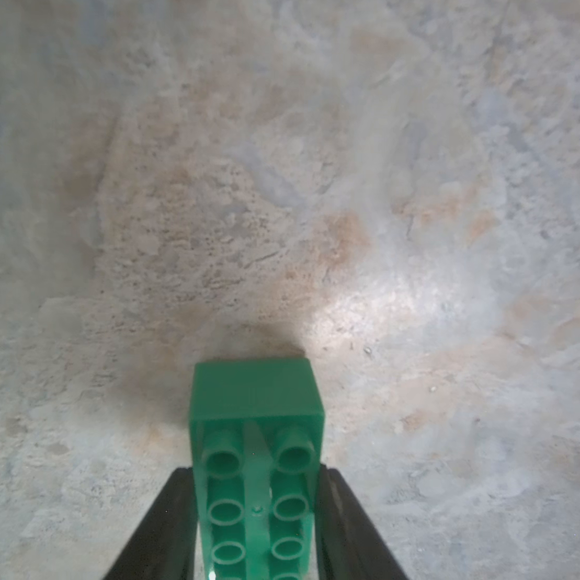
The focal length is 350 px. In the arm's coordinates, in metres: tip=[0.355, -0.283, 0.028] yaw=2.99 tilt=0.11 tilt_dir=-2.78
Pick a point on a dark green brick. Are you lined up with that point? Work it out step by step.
Dark green brick: pixel (258, 419)
Spot straight below the gripper: (260, 481)
Gap right in the picture ≈ -0.001 m
Gap up in the picture ≈ 0.027 m
Picture right, in the arm's axes = (cos(yaw), sin(yaw)) = (cos(2.99), sin(2.99)) = (-0.989, 0.151)
Picture up, in the arm's axes = (-sin(yaw), cos(yaw)) = (-0.151, -0.989)
Move = gap right × picture right + gap up × picture up = -0.001 × (-0.989, 0.151) + 0.027 × (-0.151, -0.989) = (-0.003, -0.027) m
New position = tip + move = (0.355, -0.283) + (-0.003, -0.027) = (0.352, -0.310) m
Distance to move = √((-0.003)² + (-0.027)²) = 0.027 m
Lined up (within 0.02 m)? 0.027 ≥ 0.02, so no
